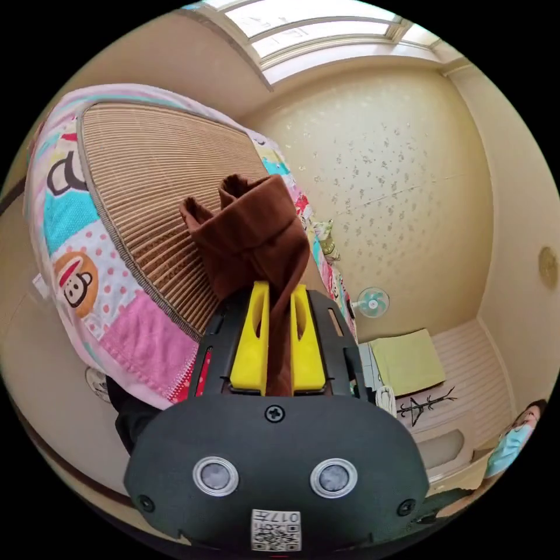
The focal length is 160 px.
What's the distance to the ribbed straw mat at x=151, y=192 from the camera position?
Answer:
Its depth is about 21.0cm.
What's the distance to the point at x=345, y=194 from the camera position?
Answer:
Its depth is about 153.1cm.
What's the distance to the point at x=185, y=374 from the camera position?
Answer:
Its depth is about 19.6cm.
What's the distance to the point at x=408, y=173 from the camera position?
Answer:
Its depth is about 120.6cm.
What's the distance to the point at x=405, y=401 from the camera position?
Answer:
Its depth is about 182.1cm.
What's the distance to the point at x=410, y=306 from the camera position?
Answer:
Its depth is about 216.4cm.
